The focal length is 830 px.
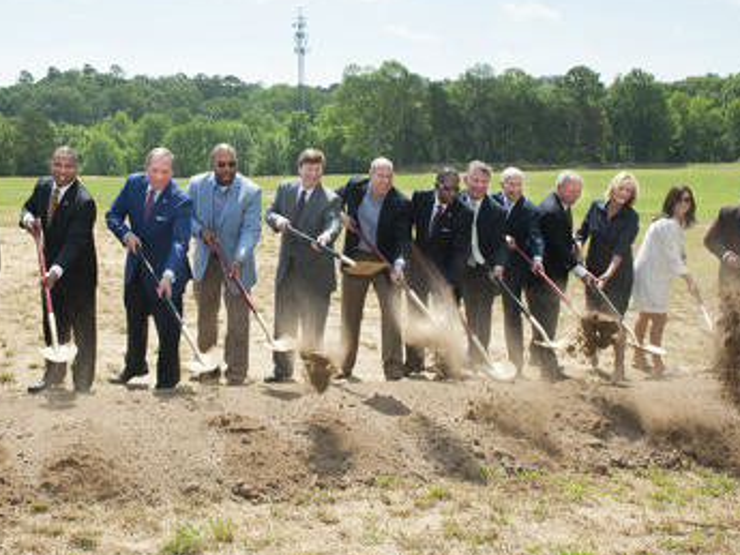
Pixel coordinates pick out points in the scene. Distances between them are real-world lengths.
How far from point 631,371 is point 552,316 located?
154 centimetres

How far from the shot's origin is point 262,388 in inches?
263

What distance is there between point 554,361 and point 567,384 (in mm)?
1171

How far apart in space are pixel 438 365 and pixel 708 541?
2.94 meters

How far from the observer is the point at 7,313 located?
11383mm

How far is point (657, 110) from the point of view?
81.6 m

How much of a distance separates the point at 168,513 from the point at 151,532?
27 centimetres

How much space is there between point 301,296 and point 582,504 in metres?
3.22

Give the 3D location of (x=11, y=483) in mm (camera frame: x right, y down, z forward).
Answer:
(-2221, 1286, 4943)

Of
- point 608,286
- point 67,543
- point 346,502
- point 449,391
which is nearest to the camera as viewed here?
point 67,543

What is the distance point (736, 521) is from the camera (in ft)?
18.0

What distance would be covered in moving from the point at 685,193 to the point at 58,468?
6.31 m

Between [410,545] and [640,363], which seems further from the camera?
[640,363]

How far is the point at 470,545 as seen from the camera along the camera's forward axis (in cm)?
485

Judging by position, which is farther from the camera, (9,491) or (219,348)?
(219,348)

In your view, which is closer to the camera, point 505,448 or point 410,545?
point 410,545

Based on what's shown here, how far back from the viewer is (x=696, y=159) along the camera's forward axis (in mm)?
84143

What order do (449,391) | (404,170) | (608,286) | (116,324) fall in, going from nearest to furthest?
(449,391)
(608,286)
(116,324)
(404,170)

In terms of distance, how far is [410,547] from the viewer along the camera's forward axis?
4779 millimetres

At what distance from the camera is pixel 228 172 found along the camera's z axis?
7.30 metres

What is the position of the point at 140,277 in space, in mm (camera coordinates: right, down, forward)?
(-2025, 3, 7149)

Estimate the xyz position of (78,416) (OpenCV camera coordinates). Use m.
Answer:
(-2.06, 0.99, 5.69)

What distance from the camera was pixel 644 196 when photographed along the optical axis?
40.4 metres
